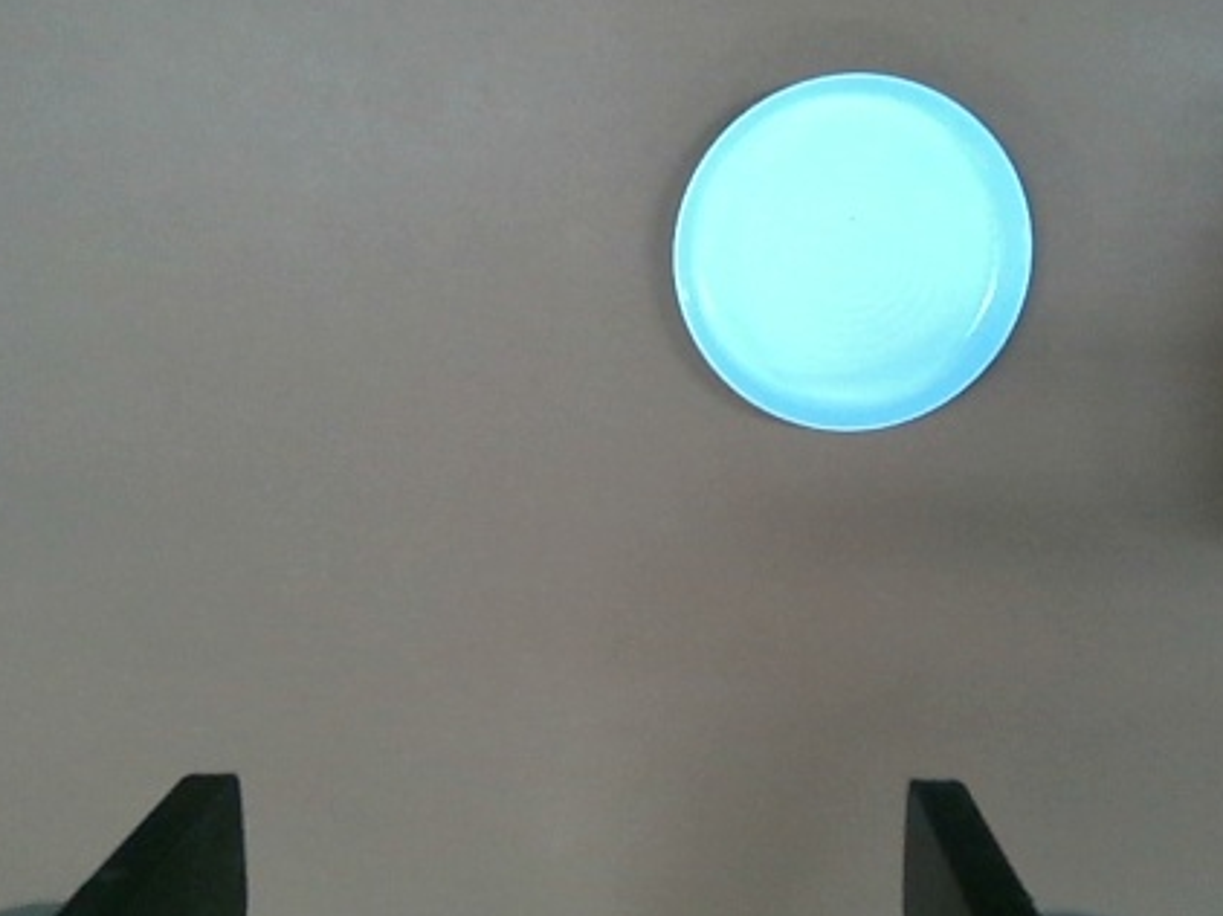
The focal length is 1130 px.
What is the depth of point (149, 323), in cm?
63.1
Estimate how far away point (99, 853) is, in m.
0.70
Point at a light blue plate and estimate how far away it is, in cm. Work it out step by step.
Position in the image: (856, 233)
Opposite edges: (676, 253), (1030, 253)
Size in pixels = 1030 - 676 = 354 px
Actual size ≈ 18.3 cm
Depth = focal length × actual size / size in pixels = 1130 × 18.3 / 354 = 58.4 cm
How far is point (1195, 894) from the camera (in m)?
0.66
